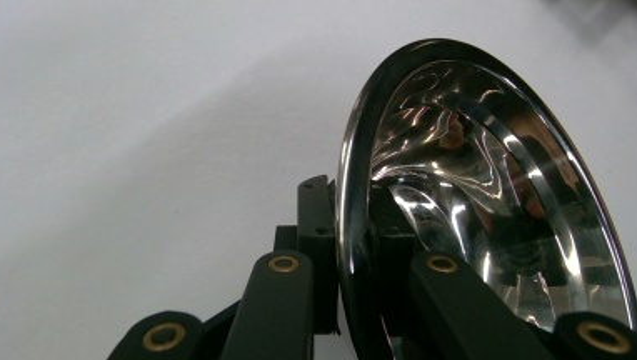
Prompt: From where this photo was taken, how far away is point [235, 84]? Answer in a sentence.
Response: Point [235, 84] appears at a camera distance of 6.5 inches.

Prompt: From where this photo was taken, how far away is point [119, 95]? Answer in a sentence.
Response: Point [119, 95] appears at a camera distance of 5.8 inches.

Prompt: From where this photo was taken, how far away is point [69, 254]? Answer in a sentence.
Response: Point [69, 254] appears at a camera distance of 5.0 inches.

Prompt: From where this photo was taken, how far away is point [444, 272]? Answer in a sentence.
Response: Point [444, 272] appears at a camera distance of 2.8 inches.

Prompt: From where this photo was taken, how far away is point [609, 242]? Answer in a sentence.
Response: Point [609, 242] appears at a camera distance of 5.7 inches.

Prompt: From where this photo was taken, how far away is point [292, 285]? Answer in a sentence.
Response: Point [292, 285] appears at a camera distance of 2.6 inches.

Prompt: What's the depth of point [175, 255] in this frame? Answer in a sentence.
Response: The camera's distance to point [175, 255] comes out to 5.4 inches.

